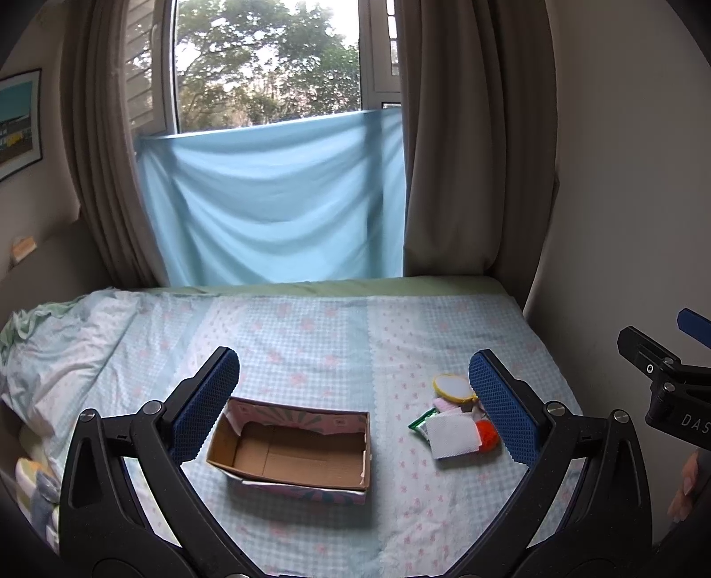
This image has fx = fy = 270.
* **the point at <580, 170> z distance from camera (cm):** 62.2
* **nearer of the point at <160, 275> and the point at <225, 111>:** point at <225, 111>
* **3D distance between the point at <134, 279> and the point at <225, 111> (cm):** 94.3
* **est. distance the point at <571, 314> to the point at <397, 238> (cm):** 79.0
* **the point at <160, 275> to the point at <580, 170> dist (cm):** 180.1
